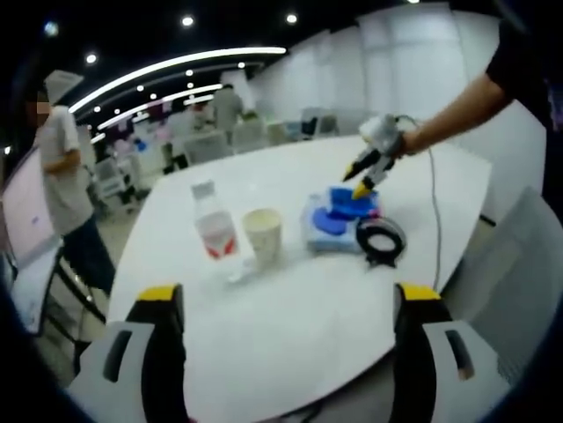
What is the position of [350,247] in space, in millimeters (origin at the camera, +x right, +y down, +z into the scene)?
(121, 74, 339)

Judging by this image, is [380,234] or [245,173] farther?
[245,173]

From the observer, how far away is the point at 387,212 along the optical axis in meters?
0.434

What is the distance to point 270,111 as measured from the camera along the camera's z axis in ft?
17.179

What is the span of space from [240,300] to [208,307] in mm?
55

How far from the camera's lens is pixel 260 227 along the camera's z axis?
11.63 inches

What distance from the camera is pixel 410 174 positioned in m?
0.643

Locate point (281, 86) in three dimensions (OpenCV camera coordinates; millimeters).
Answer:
(-175, -3331, 4346)

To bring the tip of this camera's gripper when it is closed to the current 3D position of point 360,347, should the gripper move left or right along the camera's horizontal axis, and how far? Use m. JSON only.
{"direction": "right", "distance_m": 0.096}

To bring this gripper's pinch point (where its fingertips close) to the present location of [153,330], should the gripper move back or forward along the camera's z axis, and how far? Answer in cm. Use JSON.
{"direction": "back", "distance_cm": 7.2}

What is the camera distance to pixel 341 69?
2.558 m

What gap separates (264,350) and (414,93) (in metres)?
2.813

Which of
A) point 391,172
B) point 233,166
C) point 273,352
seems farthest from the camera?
point 233,166

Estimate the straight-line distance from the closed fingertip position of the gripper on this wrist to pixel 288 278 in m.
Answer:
0.186

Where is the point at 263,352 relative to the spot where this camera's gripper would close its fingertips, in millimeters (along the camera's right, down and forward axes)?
(-28, 134, 62)

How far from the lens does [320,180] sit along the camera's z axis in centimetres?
65.2

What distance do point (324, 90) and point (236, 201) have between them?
3596mm

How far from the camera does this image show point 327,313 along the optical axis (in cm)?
23.3

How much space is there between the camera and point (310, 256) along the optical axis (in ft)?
1.117

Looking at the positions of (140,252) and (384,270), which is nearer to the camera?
(384,270)

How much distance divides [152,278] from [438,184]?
3.090 feet

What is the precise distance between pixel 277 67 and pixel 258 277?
5628 millimetres

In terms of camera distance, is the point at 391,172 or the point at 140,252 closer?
the point at 140,252

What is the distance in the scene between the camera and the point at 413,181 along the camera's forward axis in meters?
0.584

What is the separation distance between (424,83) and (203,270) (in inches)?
110.08

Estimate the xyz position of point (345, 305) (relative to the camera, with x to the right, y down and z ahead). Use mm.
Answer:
(85, 142, 239)

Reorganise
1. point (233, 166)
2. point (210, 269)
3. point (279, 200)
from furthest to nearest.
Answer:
point (233, 166)
point (279, 200)
point (210, 269)
